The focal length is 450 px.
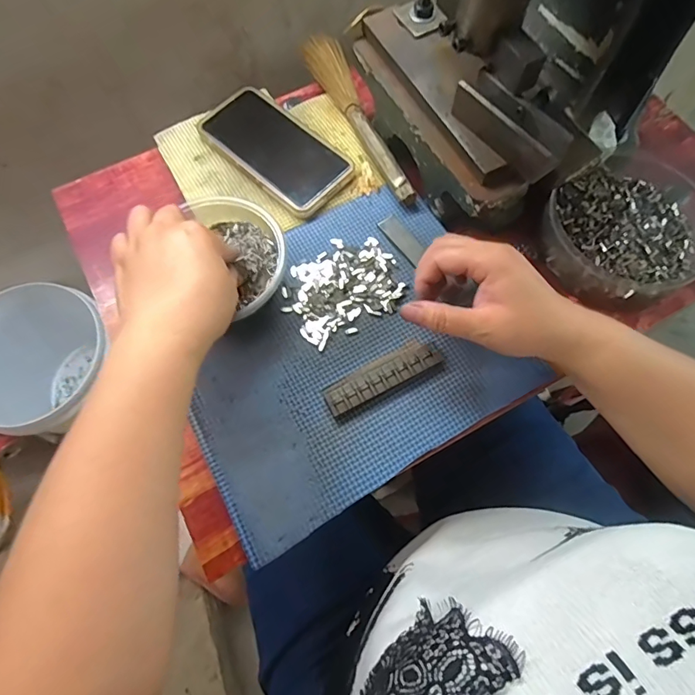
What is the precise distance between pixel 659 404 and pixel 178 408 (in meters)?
0.318

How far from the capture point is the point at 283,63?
0.604 meters

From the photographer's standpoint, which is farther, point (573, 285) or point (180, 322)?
point (573, 285)

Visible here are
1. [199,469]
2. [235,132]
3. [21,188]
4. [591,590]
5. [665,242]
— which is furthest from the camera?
[21,188]

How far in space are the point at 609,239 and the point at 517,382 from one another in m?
0.145

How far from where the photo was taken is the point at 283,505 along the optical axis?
335 millimetres

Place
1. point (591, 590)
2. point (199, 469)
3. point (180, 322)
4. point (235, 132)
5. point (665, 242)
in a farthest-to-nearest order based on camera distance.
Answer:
point (235, 132) > point (665, 242) > point (199, 469) > point (180, 322) > point (591, 590)

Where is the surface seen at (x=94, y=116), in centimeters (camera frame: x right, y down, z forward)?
(-32.8, -29.9, 58.3)

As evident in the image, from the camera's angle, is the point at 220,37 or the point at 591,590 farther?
the point at 220,37

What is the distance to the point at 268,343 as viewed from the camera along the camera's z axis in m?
0.381

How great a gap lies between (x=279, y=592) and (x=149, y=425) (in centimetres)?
33.1

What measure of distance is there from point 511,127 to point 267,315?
0.775ft

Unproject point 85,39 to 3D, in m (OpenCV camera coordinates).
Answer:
(-0.307, -0.362, 0.530)

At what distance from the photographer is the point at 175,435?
254mm

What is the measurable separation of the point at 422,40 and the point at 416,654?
44.6cm

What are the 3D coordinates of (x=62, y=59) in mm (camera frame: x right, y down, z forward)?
(-337, -341, 534)

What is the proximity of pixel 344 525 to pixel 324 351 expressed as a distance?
9.46 inches

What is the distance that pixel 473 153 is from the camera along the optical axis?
350 mm

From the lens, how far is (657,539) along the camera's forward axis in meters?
0.228

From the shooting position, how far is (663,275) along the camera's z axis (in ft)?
1.223

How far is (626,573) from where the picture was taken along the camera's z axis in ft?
0.689

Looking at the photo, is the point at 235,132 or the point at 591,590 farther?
the point at 235,132

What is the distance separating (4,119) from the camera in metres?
0.558
